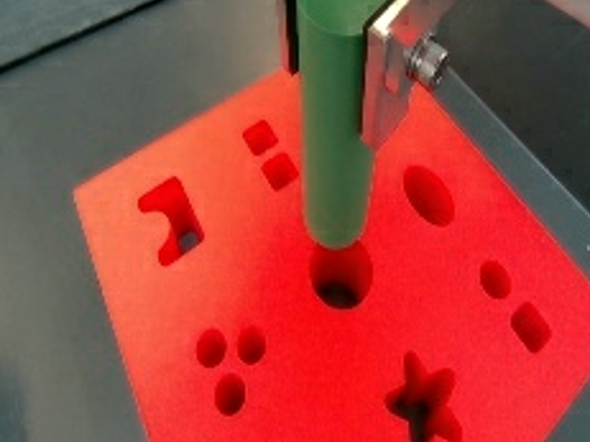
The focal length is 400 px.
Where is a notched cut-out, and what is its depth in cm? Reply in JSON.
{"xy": [169, 200], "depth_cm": 25.2}
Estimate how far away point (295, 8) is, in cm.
13.5
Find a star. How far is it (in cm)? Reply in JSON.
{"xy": [422, 399], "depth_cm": 22.0}
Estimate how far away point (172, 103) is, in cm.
33.1
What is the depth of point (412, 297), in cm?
21.7
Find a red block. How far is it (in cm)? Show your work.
Position in the image: (440, 351)
Opposite edges: (125, 366), (547, 234)
Size in the image = sqrt((547 - 125)**2 + (366 - 234)**2) = 442 px
Real size ~ 24.0 cm
Distance from the camera = focal length * real size / size in the image = 400 * 24.0 / 442 = 21.7 cm
